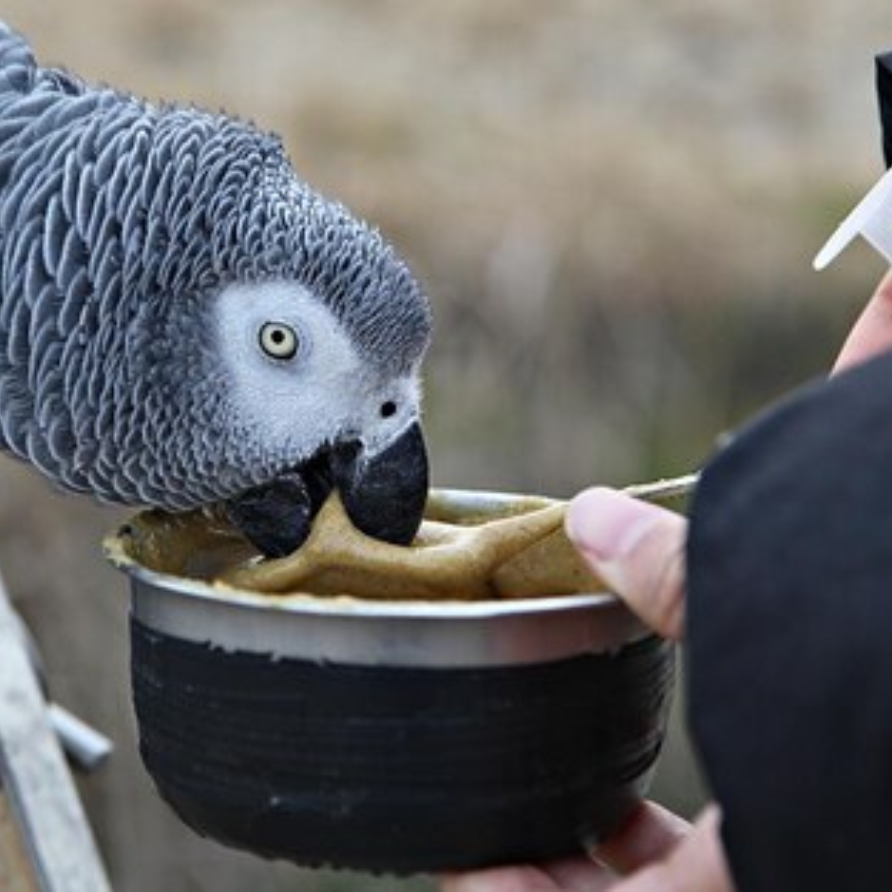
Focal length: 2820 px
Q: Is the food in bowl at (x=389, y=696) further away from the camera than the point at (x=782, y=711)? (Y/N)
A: Y
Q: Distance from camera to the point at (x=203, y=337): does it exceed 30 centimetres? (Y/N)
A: Y
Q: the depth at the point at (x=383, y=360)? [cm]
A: 59.7
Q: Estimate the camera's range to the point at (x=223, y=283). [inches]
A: 23.5
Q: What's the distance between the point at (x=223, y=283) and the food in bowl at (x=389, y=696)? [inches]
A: 5.6
